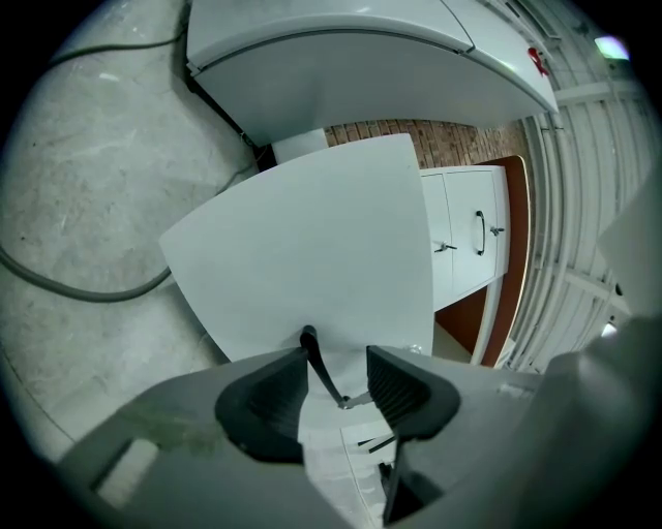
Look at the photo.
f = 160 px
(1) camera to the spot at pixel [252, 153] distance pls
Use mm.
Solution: 558
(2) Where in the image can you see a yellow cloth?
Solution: not in view
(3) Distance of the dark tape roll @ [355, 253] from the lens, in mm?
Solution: no dark tape roll visible
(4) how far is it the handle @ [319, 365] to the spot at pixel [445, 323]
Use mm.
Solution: 968
